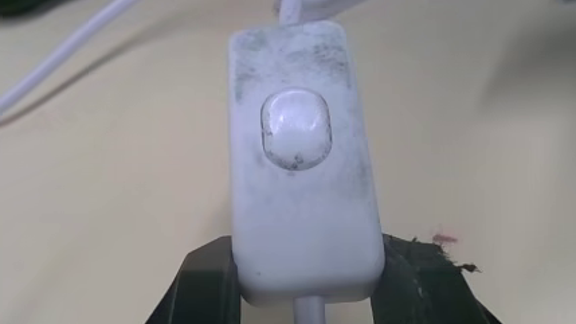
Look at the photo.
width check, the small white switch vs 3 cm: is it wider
no
